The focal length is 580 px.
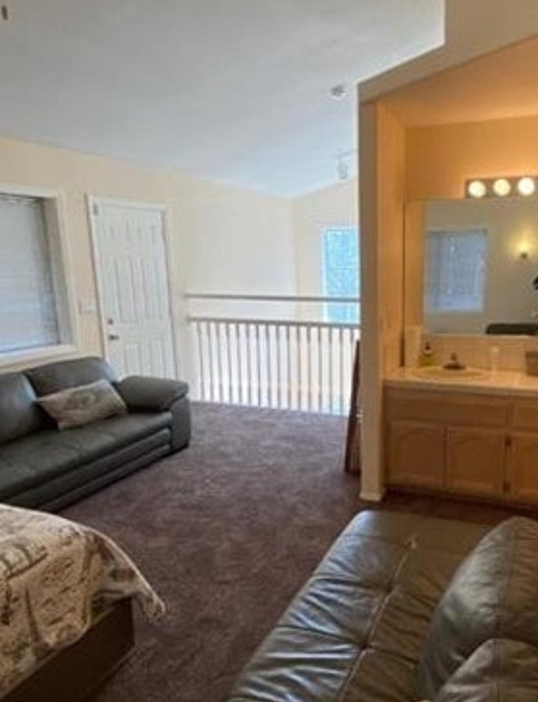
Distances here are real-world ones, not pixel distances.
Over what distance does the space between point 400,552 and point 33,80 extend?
140 inches

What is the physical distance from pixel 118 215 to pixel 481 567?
16.1ft

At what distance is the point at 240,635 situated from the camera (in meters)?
2.40

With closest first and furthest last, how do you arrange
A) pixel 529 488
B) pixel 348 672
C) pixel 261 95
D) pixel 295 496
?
1. pixel 348 672
2. pixel 529 488
3. pixel 295 496
4. pixel 261 95

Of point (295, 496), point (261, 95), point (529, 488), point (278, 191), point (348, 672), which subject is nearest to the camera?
point (348, 672)

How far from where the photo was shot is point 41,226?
4988 millimetres

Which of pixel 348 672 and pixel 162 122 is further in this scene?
pixel 162 122

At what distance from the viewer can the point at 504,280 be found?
3450mm

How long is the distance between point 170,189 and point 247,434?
9.03ft

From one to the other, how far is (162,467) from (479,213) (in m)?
2.84

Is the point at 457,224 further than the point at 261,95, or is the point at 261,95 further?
the point at 261,95

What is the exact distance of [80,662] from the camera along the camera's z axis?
2.10 meters

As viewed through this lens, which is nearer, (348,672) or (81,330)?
(348,672)

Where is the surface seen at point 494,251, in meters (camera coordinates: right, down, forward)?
(1.42, -0.62, 3.45)

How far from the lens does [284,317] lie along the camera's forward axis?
27.1 ft

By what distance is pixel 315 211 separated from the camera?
8.70 metres

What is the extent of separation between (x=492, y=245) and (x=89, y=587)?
2.84 meters

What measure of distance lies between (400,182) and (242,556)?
2443 millimetres

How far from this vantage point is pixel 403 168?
370 centimetres

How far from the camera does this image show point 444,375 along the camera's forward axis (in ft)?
11.2

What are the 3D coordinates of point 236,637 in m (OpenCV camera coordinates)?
(-0.12, 1.18, 2.39)

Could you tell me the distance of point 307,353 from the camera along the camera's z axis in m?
5.71

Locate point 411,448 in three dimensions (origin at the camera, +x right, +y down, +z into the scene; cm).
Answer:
(88, 59, 339)
